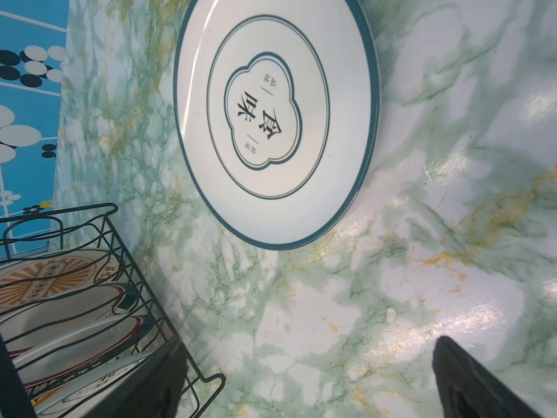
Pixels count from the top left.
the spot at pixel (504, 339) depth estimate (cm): 12.3
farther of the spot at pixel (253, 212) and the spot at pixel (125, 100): spot at pixel (125, 100)
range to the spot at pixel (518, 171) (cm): 10.5
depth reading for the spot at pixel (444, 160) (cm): 12.3
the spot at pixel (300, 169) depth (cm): 18.2
